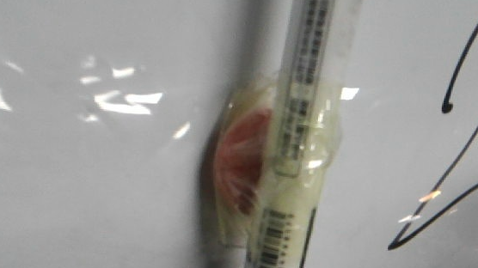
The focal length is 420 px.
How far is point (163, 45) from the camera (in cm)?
9.8
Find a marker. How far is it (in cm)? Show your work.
Position in the image: (300, 148)
Edges: (257, 194), (316, 205)
Span in the image = sqrt((316 - 257)^2 + (205 - 194)^2) = 60 px
Physical span ≈ 1.5 cm
Depth = focal length * physical span / span in the image = 420 * 1.5 / 60 = 10.5 cm
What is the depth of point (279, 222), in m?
0.10
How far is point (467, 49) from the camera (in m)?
0.17
